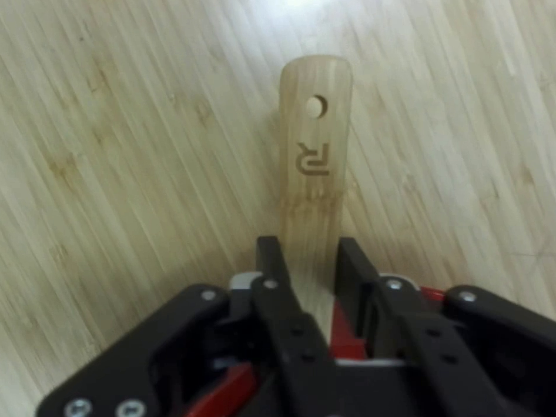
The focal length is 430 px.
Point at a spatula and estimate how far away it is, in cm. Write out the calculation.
Position in the image: (312, 196)
Opposite edges: (280, 182), (346, 186)
Apparent size = √((346 − 280)² + (186 − 182)²) = 66 px
Physical size ≈ 2.3 cm
Distance from the camera = focal length × physical size ÷ apparent size = 430 × 2.3 ÷ 66 = 15.0 cm
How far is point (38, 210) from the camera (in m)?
0.213
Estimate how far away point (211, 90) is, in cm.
19.9
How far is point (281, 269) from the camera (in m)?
0.138
